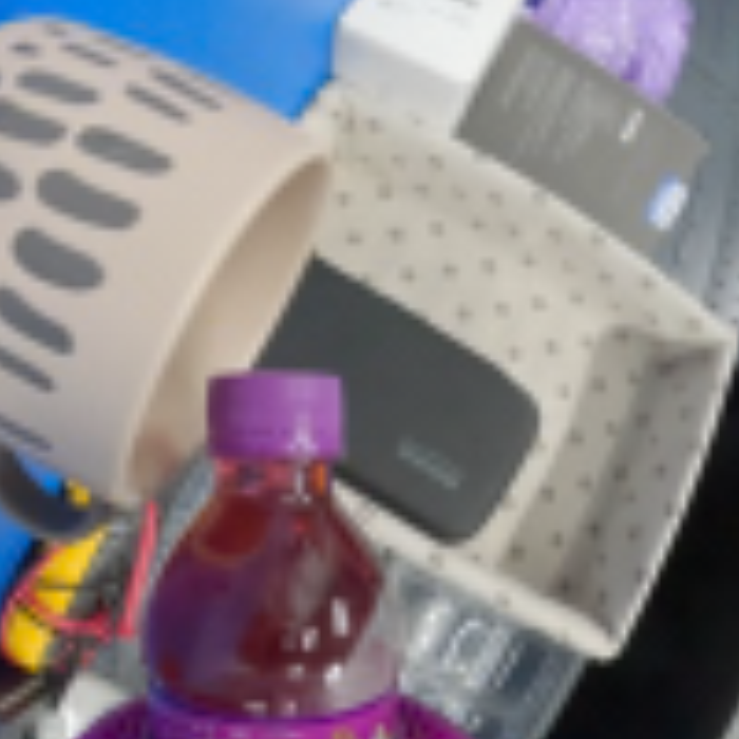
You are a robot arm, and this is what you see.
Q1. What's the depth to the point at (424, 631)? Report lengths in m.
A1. 0.432m.

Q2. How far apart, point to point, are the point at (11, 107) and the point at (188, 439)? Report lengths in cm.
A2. 10.2cm.

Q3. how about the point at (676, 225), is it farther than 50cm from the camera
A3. Yes.

